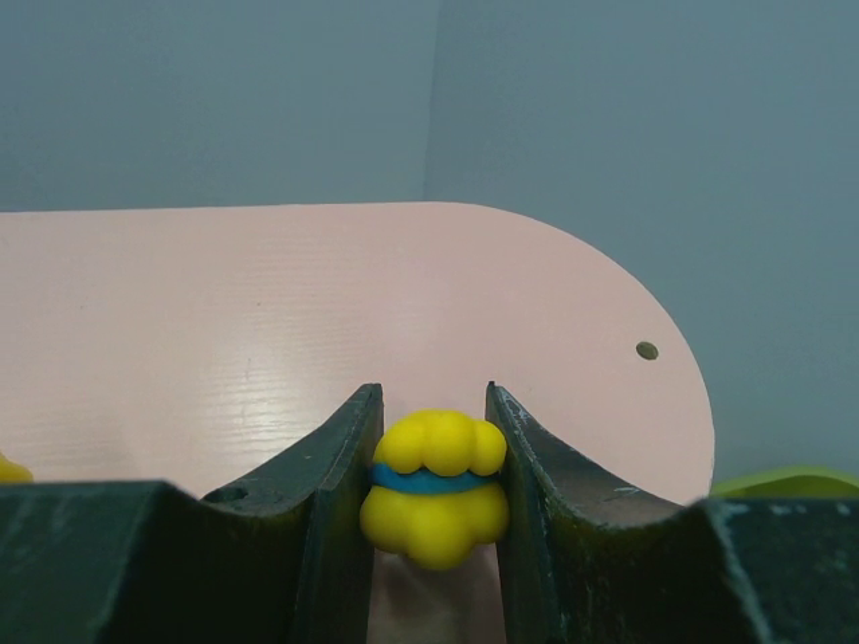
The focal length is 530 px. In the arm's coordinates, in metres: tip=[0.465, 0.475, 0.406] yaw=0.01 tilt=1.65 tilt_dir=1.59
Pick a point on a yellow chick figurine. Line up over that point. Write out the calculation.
Yellow chick figurine: at (14, 472)
Where the gripper would land: (430, 434)
Gap right in the picture ≈ -0.090 m
Gap up in the picture ≈ -0.035 m
Picture right, in the arm's axes = (cos(yaw), sin(yaw)) = (cos(0.01), sin(0.01)) = (1.000, 0.010)
Picture up, in the arm's axes = (-sin(yaw), cos(yaw)) = (-0.010, 1.000)
Move = gap right · picture right + gap up · picture up = -0.090 · (1.000, 0.010) + (-0.035) · (-0.010, 1.000) = (-0.090, -0.036) m
Goal = tip + move = (0.465, 0.475) + (-0.090, -0.036) = (0.375, 0.439) m
Length of the move = √((-0.090)² + (-0.036)²) = 0.097 m
Lined up to begin with (within 0.02 m)? 0.097 ≥ 0.02, so no
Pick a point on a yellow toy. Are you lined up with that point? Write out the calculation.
Yellow toy: at (436, 503)
Where the gripper would land: (430, 434)
Gap right in the picture ≈ -0.001 m
Gap up in the picture ≈ -0.044 m
Picture right, in the arm's axes = (cos(yaw), sin(yaw)) = (cos(0.01), sin(0.01)) = (1.000, 0.010)
Picture up, in the arm's axes = (-sin(yaw), cos(yaw)) = (-0.010, 1.000)
Move = gap right · picture right + gap up · picture up = -0.001 · (1.000, 0.010) + (-0.044) · (-0.010, 1.000) = (-0.001, -0.044) m
Goal = tip + move = (0.465, 0.475) + (-0.001, -0.044) = (0.464, 0.431) m
Length of the move = √((-0.001)² + (-0.044)²) = 0.044 m
Lined up (within 0.02 m)? 0.044 ≥ 0.02, so no
